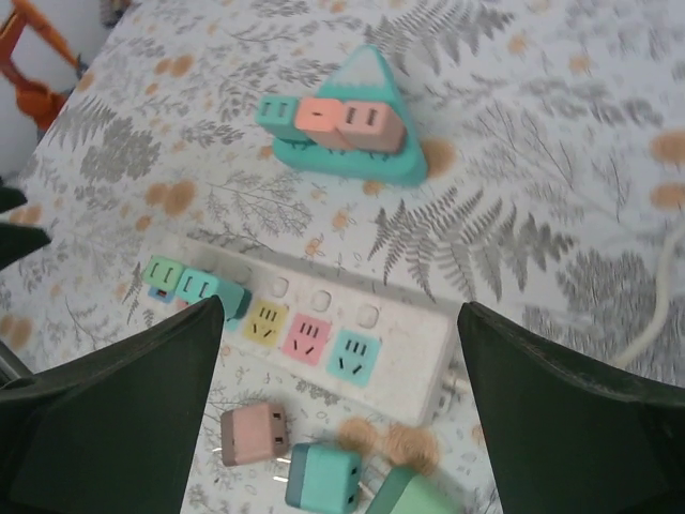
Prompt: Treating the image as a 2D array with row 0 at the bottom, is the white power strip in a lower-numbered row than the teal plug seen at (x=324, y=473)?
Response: no

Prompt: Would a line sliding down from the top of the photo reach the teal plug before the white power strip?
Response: no

